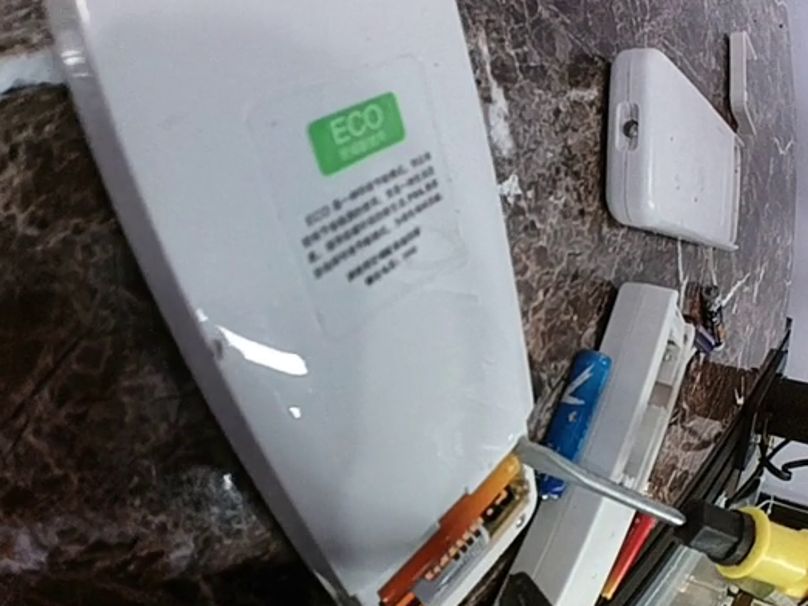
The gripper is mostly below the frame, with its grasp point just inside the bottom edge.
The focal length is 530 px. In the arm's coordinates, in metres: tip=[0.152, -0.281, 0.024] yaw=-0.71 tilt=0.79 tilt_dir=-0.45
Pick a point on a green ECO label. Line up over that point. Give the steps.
Green ECO label: pixel (357, 133)
Spot straight below the gripper: (415, 600)
Error right in the image ≈ -0.012 m
Error up in the image ≈ 0.082 m
Image right, in the arm's axes = (cos(yaw), sin(yaw)) = (cos(-0.71), sin(-0.71)) = (0.758, -0.652)
Image up, in the arm's axes = (-sin(yaw), cos(yaw)) = (0.652, 0.758)
Move = error right · image right + error up · image up = -0.012 · (0.758, -0.652) + 0.082 · (0.652, 0.758) = (0.044, 0.070) m
New position = tip + move = (0.152, -0.281) + (0.044, 0.070) = (0.196, -0.211) m
Distance to move = √(0.044² + 0.070²) = 0.083 m
Lined up already (within 0.02 m)? 0.083 ≥ 0.02, so no
